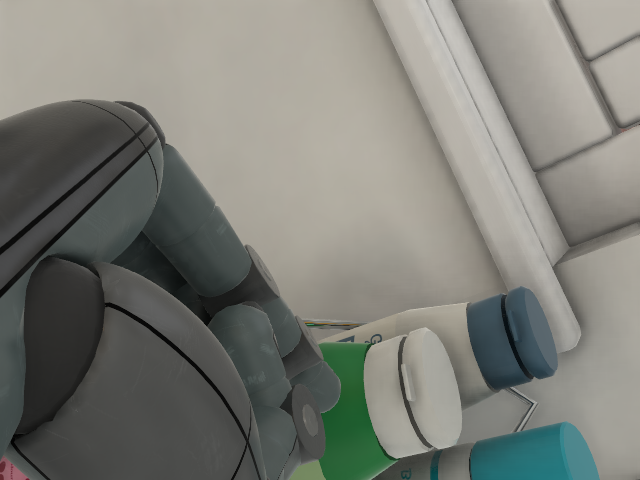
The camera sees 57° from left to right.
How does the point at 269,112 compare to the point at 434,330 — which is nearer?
the point at 434,330

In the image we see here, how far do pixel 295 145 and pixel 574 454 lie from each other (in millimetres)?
250

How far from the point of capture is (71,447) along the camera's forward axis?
0.083 metres

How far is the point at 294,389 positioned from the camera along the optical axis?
15.2 centimetres

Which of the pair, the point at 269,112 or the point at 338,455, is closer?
the point at 338,455

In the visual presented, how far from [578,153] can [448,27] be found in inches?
4.32

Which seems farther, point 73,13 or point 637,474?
point 73,13

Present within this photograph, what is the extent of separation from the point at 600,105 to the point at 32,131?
0.331 meters

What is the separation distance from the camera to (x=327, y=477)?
0.240 m

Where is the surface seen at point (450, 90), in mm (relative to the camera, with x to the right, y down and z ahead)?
(69, -79, 310)

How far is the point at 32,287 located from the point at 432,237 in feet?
0.959

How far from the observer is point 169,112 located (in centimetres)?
44.6

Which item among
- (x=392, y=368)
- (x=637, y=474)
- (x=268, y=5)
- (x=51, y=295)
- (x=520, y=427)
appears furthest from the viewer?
(x=268, y=5)

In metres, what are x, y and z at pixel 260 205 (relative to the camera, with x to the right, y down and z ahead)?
(-0.042, -0.025, 0.416)

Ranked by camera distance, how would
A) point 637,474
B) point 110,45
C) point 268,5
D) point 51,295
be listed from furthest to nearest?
1. point 110,45
2. point 268,5
3. point 637,474
4. point 51,295

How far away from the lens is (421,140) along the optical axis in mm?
347

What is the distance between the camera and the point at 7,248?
7.9 centimetres

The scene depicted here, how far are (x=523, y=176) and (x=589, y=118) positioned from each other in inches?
2.10

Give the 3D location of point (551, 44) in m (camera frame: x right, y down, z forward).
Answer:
(0.139, -0.117, 0.351)

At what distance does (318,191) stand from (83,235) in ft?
0.978

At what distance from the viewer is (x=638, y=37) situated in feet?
1.102

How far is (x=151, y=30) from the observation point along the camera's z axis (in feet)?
1.452

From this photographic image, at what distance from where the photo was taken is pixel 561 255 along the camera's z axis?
0.340 m
